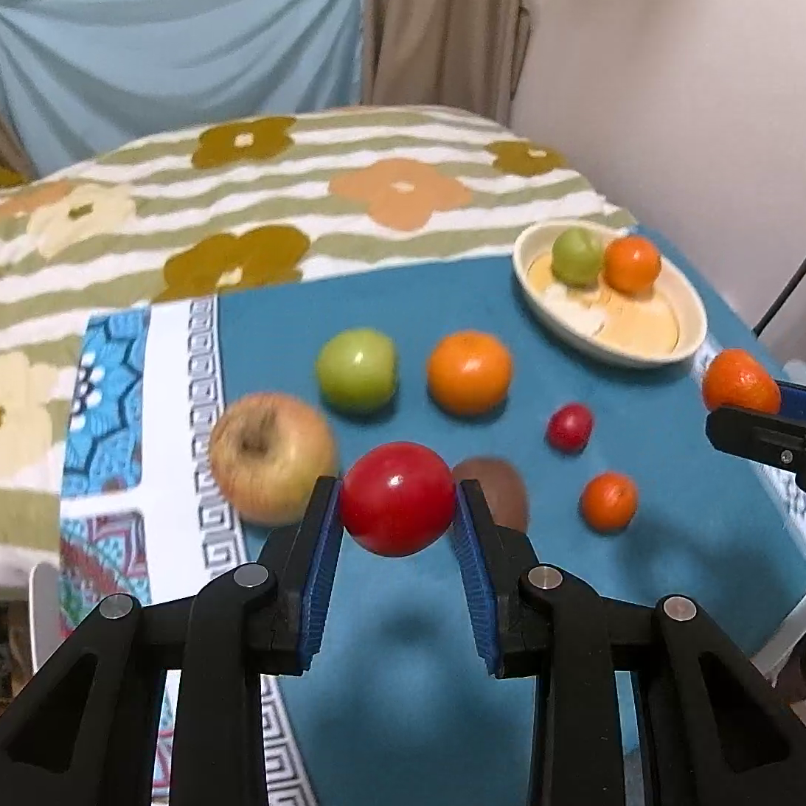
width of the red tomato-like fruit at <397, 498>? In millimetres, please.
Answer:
about 28 millimetres
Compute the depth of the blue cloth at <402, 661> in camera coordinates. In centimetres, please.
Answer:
about 20.5 centimetres
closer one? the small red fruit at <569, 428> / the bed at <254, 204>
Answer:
the small red fruit
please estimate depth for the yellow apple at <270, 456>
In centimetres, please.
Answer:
about 21.8 centimetres
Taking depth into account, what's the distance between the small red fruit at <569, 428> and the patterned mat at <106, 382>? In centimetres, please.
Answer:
about 34.3 centimetres
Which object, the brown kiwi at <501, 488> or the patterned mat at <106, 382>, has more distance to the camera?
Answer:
the patterned mat
